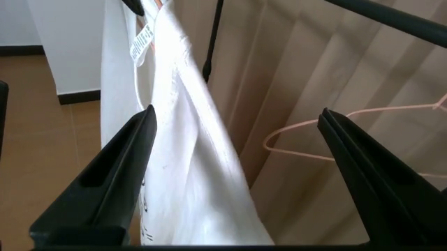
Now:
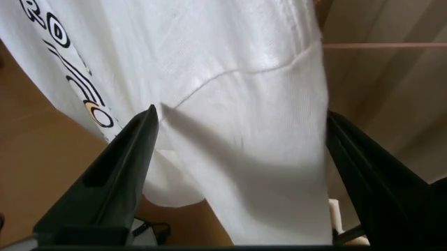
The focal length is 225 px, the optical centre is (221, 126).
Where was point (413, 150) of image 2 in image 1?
[349, 223]
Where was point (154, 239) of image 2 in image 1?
out of view
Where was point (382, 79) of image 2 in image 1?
[327, 164]
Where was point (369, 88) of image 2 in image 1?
[318, 169]
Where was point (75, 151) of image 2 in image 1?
[39, 185]
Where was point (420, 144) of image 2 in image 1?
[353, 219]
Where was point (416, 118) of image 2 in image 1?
[349, 198]
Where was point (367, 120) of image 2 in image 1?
[316, 194]
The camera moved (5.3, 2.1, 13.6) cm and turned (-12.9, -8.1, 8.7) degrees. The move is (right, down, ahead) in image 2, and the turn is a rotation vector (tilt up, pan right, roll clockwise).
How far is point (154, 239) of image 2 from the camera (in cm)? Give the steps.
Match in image 1: out of view, so can't triangulate
Depth ≈ 76.9 cm
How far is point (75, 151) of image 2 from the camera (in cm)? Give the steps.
Match in image 1: (39, 185)
Lens distortion: small
Without the rotation = (39, 185) rotated by (12.9, 8.1, -8.7) degrees = (98, 151)
Disparity in x = 98 − 75 = 23 px
Pixels from centre = 98 − 221 = -123 px
Depth = (focal length × move right − pixels from centre × move ahead) ÷ disparity = (225 × 5.3 − (-123) × 13.6) ÷ 23 = (1192.5 − (-1672.8)) ÷ 23 = 2865.3 ÷ 23 = 124.6 cm
